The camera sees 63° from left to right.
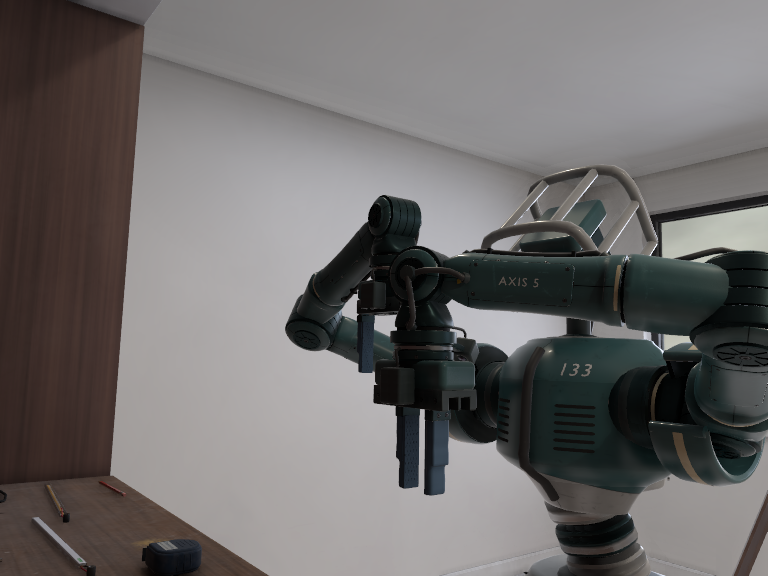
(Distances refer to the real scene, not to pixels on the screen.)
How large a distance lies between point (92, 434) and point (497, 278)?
1.281m

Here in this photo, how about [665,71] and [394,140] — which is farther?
[394,140]

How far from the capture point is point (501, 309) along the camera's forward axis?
611mm

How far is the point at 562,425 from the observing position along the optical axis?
0.872 metres

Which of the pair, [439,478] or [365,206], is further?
[365,206]

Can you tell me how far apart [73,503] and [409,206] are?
3.047ft

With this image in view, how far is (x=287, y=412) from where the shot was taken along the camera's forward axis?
9.484ft

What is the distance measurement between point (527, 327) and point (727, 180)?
1.444 metres

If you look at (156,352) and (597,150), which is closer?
(156,352)

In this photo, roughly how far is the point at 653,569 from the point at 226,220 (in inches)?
127.47

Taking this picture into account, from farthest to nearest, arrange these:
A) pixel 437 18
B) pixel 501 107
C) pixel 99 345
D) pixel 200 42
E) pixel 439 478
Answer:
pixel 501 107 → pixel 200 42 → pixel 437 18 → pixel 99 345 → pixel 439 478

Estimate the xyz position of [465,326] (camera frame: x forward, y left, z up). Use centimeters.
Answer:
(362.6, -47.5, -22.4)

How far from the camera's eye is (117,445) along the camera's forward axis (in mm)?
2435

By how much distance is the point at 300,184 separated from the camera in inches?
119.01

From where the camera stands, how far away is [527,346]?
0.988 metres

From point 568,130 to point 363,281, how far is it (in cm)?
276.9

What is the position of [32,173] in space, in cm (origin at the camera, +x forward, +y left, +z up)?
(147.8, 83.4, 27.2)

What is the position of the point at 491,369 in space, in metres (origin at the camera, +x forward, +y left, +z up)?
(1.059, -0.183, -0.139)

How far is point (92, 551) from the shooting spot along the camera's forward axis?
0.949m

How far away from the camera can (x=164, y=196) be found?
2.618m

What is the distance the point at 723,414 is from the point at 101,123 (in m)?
1.516

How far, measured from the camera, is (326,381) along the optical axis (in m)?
3.030

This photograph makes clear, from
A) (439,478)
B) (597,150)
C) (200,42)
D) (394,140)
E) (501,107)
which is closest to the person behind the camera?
(439,478)
